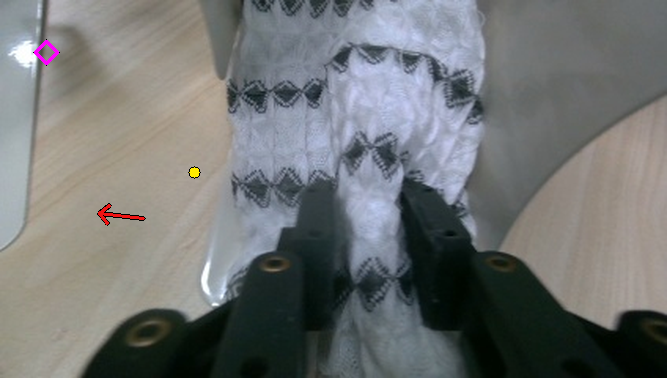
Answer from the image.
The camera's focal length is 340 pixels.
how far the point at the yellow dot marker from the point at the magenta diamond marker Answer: 0.087 meters
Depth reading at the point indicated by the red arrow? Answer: 0.111 meters
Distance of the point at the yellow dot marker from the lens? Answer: 0.122 meters
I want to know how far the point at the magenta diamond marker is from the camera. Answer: 0.140 meters
